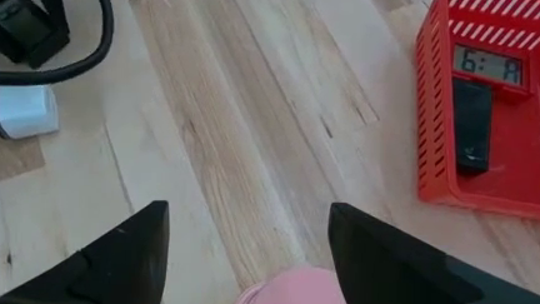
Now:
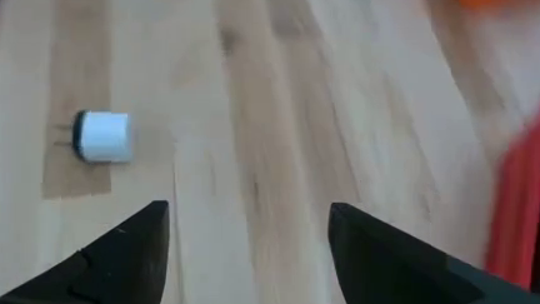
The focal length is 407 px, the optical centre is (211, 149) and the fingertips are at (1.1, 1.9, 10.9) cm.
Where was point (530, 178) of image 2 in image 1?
[439, 53]
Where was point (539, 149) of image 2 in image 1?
[442, 26]
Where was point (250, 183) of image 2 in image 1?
[185, 120]
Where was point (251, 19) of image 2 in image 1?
out of view
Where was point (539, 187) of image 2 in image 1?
[447, 58]
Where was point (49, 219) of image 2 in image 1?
out of view
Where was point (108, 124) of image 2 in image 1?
[25, 99]
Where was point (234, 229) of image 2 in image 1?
[180, 171]
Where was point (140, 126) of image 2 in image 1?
[60, 91]
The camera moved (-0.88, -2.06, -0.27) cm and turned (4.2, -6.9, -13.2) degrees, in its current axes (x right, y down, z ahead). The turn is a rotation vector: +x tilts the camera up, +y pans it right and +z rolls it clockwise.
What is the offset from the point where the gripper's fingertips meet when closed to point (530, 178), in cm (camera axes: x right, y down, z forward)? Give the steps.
In image 1: (439, 53)
Lens distortion: small
Without the rotation = (439, 53) rotated by (-4.2, 6.9, 13.2) degrees = (519, 141)
Disparity in y = 141 − 178 = -37 px
Pixels from centre = 141 − 149 = -8 px
Depth = (focal length × move down − pixels from centre × move ahead) / disparity = (407 × (-2.06) − (-8) × (-0.27)) / (-37) = (-838.42 − 2.16) / (-37) = -840.58 / (-37) = 22.7 cm
Right of the camera ≈ 18.0 cm
Down from the camera ≈ 1.6 cm
From the fingertips = (right, down, depth) − fingertips = (18.0, 1.6, 22.7) − (1.1, 1.9, 10.9) = (16.9, -0.3, 11.8) cm
If I closed now, would that point be between the fingertips? no
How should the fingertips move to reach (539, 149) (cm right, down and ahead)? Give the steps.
In image 1: (442, 26)
Lens distortion: small
Without the rotation = (442, 26) rotated by (-4.2, 6.9, 13.2) degrees = (528, 114)
Disparity in y = 114 − 149 = -35 px
Pixels from centre = 114 − 149 = -35 px
Depth = (focal length × move down − pixels from centre × move ahead) / disparity = (407 × (-2.06) − (-35) × (-0.27)) / (-35) = (-838.42 − 9.45) / (-35) = -847.87 / (-35) = 24.2 cm
Right of the camera ≈ 19.7 cm
Down from the camera ≈ 0.0 cm
From the fingertips = (right, down, depth) − fingertips = (19.7, 0.0, 24.2) − (1.1, 1.9, 10.9) = (18.6, -1.9, 13.3) cm
If I closed now, would that point be between the fingertips? no
